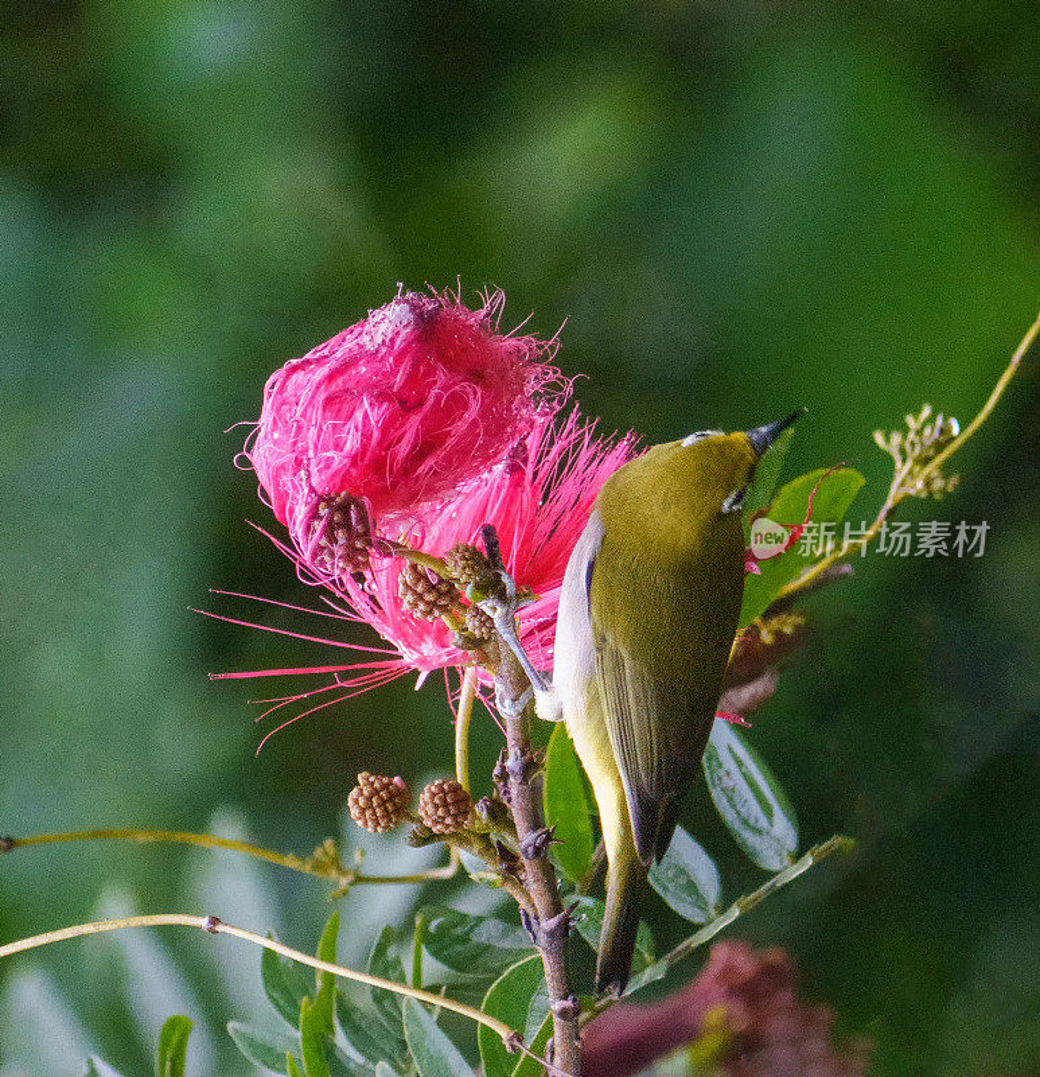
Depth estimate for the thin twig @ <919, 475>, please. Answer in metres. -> 0.297 m.
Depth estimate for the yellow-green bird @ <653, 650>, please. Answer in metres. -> 0.233 m.
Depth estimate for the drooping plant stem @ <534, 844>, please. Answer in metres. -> 0.231 m.
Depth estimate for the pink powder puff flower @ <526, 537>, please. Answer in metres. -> 0.253 m.
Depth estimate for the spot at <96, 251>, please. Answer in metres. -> 0.299 m.
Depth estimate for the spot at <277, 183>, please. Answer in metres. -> 0.303 m.
